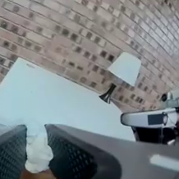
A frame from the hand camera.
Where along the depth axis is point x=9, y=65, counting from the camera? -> 0.706 m
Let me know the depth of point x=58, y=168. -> 0.096 m
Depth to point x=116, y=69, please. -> 0.879 m
